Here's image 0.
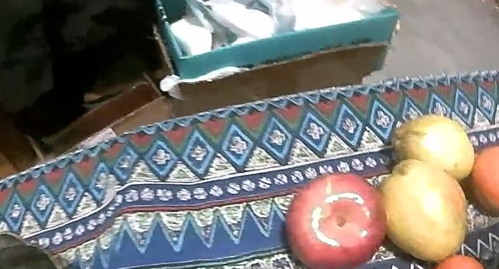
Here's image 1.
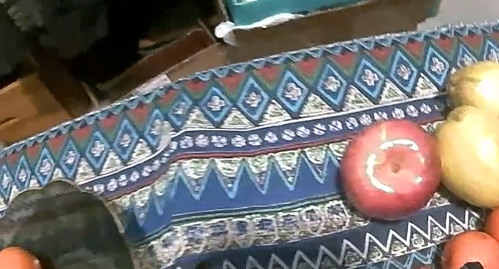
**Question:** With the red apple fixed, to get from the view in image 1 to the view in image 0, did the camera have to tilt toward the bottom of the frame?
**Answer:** no

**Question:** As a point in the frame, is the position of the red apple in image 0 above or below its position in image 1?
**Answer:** below

